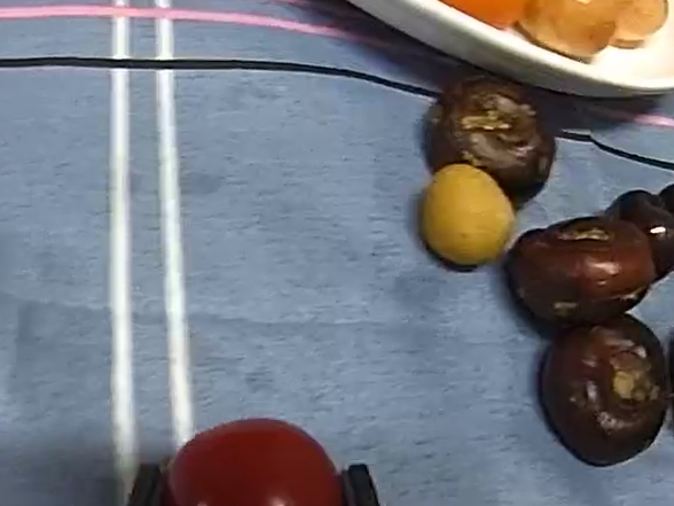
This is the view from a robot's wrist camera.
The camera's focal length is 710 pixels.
To be centred horizontally in the shot, must the small yellow fruit located at (469, 215) move to the right or to the left?
Options: right | left
left
Is the small yellow fruit located at (469, 215) under 11 mm wide?
Options: No | Yes
No
